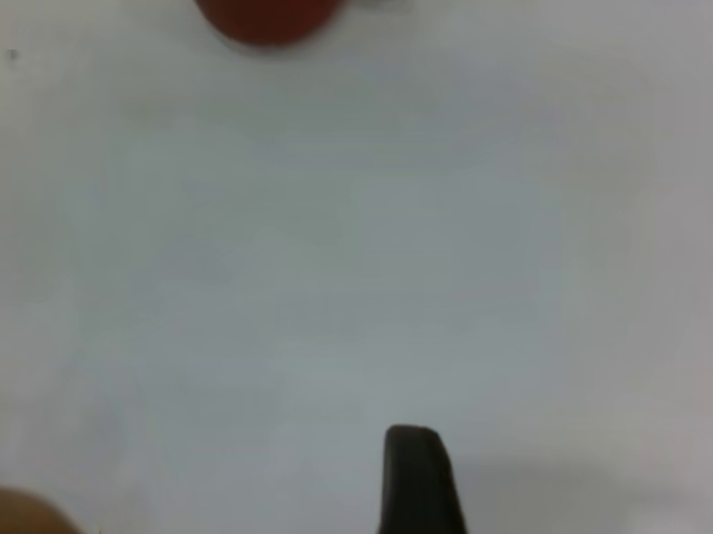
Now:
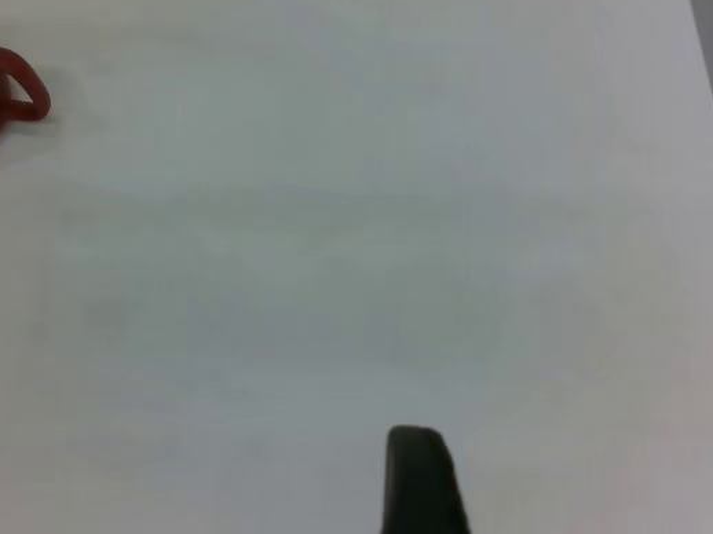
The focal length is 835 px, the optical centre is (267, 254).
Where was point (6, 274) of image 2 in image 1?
[81, 182]
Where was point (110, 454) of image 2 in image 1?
[188, 402]
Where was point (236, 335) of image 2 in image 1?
[332, 279]
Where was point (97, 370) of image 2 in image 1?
[176, 305]
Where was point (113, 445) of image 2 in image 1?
[191, 391]
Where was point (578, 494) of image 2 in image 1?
[706, 507]
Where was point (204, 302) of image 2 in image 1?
[299, 235]
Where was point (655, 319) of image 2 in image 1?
out of view
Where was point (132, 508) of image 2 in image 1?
[208, 463]
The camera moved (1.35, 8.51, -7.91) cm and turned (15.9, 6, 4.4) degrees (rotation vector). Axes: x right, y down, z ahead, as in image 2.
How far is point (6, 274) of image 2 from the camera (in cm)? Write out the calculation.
Match in image 1: (81, 182)
Lens distortion: small
Without the rotation = (81, 182) rotated by (-15.9, -6, -4.4) degrees = (-14, 436)
Parallax in y = 436 − 274 = 162 px
Pixels from centre = 436 − 254 = 182 px
Depth = (focal length × move down − pixels from centre × move ahead) ÷ parallax = (835 × 8.51 − 182 × (-7.91)) ÷ 162 = (7105.85 − (-1439.62)) ÷ 162 = 8545.47 ÷ 162 = 52.7 cm
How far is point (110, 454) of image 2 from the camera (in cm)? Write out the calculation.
Match in image 1: (188, 402)
Lens distortion: small
Without the rotation = (188, 402) rotated by (-15.9, -6, -4.4) degrees = (109, 675)
Parallax in y = 675 − 454 = 221 px
Pixels from centre = 675 − 254 = 421 px
Depth = (focal length × move down − pixels from centre × move ahead) ÷ parallax = (835 × 8.51 − 421 × (-7.91)) ÷ 221 = (7105.85 − (-3330.11)) ÷ 221 = 10435.96 ÷ 221 = 47.2 cm
